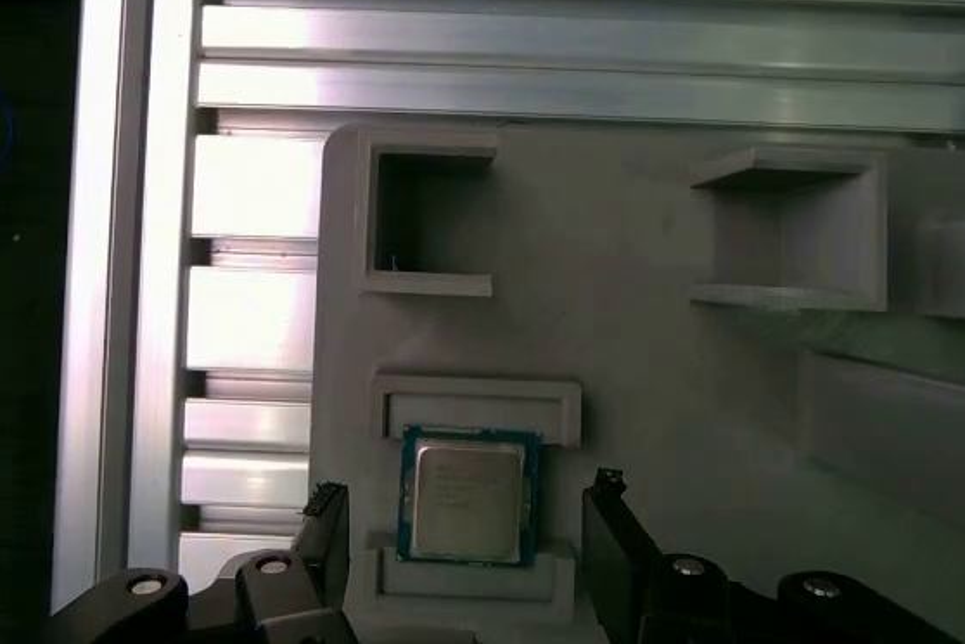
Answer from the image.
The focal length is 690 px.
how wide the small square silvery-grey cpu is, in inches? 1.4 inches
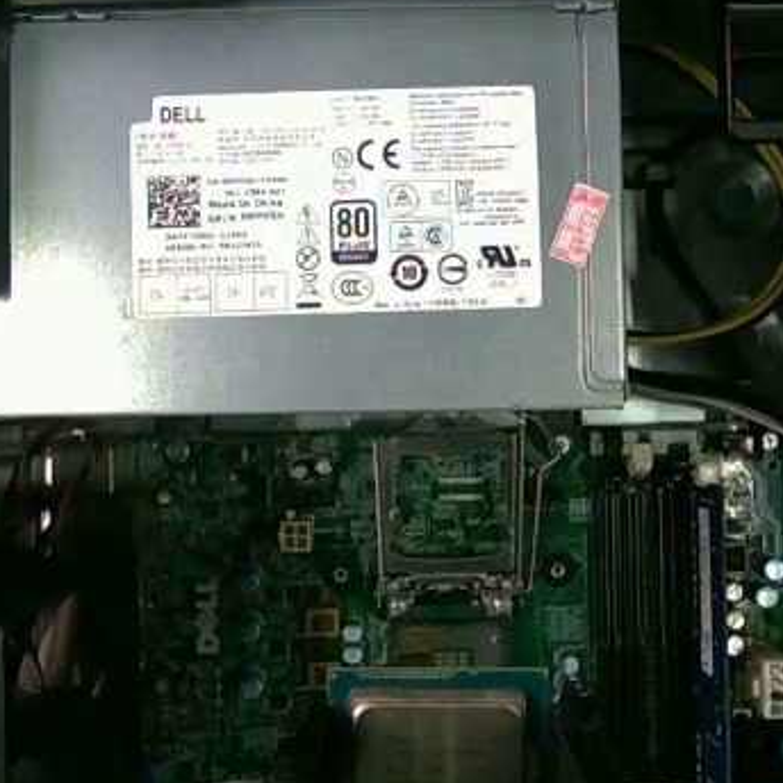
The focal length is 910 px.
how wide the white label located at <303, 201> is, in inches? 1.7 inches
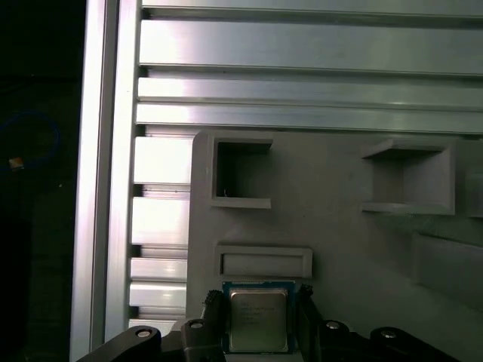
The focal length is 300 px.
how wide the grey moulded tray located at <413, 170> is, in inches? 1.9 inches
